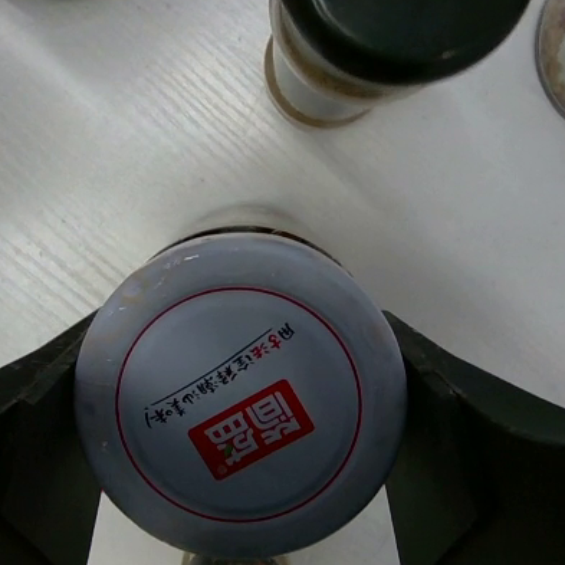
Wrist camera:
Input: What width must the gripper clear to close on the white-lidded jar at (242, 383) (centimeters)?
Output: About 5.9 cm.
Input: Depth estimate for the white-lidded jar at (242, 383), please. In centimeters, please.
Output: About 9.8 cm.
